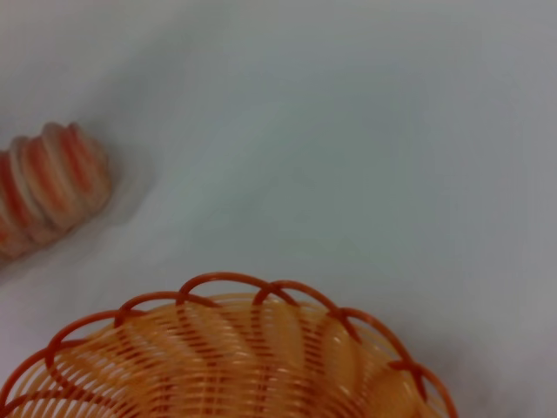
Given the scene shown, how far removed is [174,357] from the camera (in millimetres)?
238

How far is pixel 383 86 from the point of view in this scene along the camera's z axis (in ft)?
1.00

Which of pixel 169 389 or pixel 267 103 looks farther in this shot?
pixel 267 103

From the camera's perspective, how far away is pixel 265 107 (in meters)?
0.32

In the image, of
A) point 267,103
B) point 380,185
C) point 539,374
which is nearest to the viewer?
point 539,374

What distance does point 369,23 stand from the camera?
1.092 feet

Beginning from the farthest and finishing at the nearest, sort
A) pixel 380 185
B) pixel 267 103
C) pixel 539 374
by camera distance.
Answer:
pixel 267 103, pixel 380 185, pixel 539 374

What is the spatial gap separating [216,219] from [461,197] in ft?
0.42

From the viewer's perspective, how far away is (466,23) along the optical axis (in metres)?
0.31

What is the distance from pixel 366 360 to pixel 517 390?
6.1cm

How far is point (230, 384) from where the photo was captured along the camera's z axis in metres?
0.23

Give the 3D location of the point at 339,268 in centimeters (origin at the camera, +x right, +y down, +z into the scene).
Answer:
(2.7, 2.9, 25.9)

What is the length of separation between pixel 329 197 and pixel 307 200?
12mm

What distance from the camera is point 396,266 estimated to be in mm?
252

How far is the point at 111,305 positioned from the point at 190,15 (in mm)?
215

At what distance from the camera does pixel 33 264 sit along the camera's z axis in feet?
1.01

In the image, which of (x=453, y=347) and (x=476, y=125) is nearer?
(x=453, y=347)

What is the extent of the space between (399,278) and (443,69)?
0.422ft

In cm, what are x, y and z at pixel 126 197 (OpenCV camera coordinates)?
(-9.4, -0.8, 31.5)

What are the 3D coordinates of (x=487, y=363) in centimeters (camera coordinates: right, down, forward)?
(8.5, 6.4, 22.2)

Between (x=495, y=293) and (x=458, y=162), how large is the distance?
7.1cm

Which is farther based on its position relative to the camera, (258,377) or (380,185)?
(380,185)

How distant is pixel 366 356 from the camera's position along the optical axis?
0.722 ft
